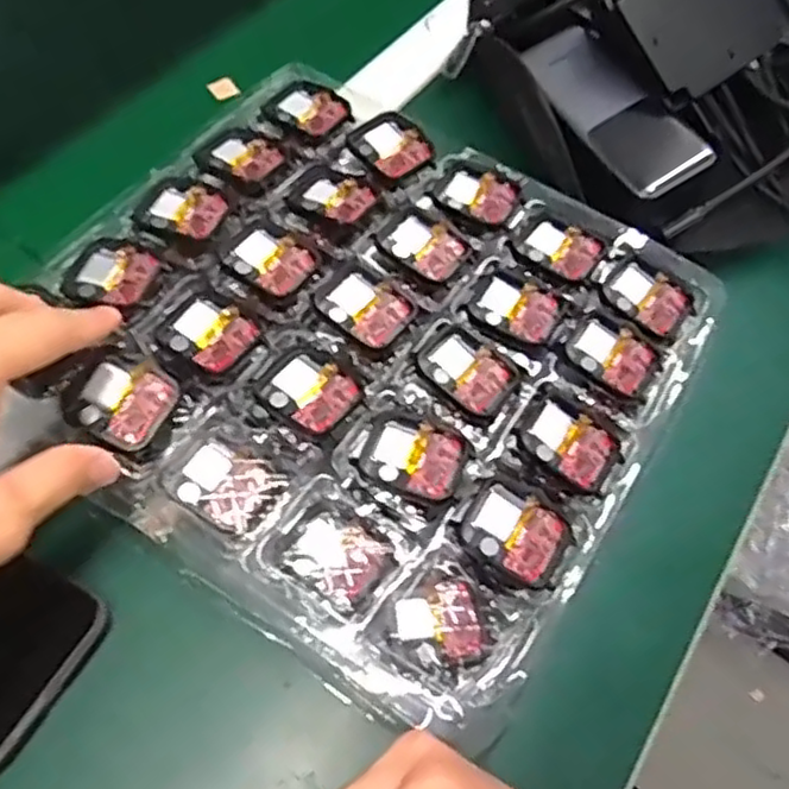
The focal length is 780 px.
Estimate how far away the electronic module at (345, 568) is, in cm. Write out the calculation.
Endpoints: (294, 527), (377, 587)
True span ≈ 4.2 cm
Apparent span = √((377 - 294)² + (587 - 527)²) = 102 px
Distance = focal length · true span / apparent span = 780 · 4.2 / 102 = 32.1 cm
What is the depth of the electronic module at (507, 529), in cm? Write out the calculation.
Endpoints: (469, 506), (557, 565)
True span ≈ 4.4 cm
Apparent span = √((557 - 469)² + (565 - 506)²) = 106 px
Distance = focal length · true span / apparent span = 780 · 4.4 / 106 = 32.4 cm
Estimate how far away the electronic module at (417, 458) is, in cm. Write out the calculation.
Endpoints: (364, 441), (461, 478)
True span ≈ 4.5 cm
Apparent span = √((461 - 364)² + (478 - 441)²) = 104 px
Distance = focal length · true span / apparent span = 780 · 4.5 / 104 = 33.8 cm
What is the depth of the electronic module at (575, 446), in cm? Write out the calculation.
Endpoints: (527, 416), (608, 475)
True span ≈ 4.5 cm
Apparent span = √((608 - 527)² + (475 - 416)²) = 100 px
Distance = focal length · true span / apparent span = 780 · 4.5 / 100 = 35.1 cm
